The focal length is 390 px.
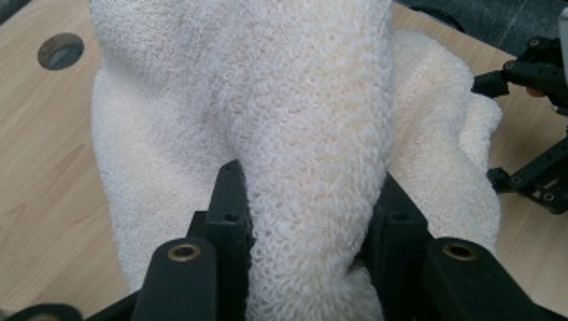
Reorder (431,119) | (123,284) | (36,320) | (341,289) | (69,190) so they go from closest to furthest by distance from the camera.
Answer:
(36,320) → (341,289) → (431,119) → (123,284) → (69,190)

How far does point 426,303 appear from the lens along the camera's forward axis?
7.6cm

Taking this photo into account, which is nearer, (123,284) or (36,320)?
(36,320)

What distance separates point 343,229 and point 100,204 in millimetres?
299

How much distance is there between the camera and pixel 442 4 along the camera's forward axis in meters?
1.252

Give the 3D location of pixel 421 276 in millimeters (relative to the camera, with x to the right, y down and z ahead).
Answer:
(27, 23, 79)

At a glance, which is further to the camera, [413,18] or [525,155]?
[413,18]

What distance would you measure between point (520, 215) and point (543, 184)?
7.6 centimetres

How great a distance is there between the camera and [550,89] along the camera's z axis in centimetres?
28.2

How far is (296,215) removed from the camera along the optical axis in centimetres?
7.7

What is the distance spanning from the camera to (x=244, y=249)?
0.076 meters

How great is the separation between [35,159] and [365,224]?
0.357 metres

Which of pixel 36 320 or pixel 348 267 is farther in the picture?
pixel 348 267

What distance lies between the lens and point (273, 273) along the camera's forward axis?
0.076 meters

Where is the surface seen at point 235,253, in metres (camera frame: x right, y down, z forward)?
(-0.010, 0.018, 0.076)

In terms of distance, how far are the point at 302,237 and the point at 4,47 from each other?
459mm

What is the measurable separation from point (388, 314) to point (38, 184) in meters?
0.347

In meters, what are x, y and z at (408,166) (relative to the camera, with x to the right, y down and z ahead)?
(0.039, 0.002, 0.125)

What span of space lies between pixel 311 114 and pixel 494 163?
0.316 m

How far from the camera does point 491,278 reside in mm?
64

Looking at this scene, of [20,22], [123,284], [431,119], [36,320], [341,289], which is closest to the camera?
[36,320]

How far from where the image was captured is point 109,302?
29.2 centimetres

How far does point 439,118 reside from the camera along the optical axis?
0.470ft
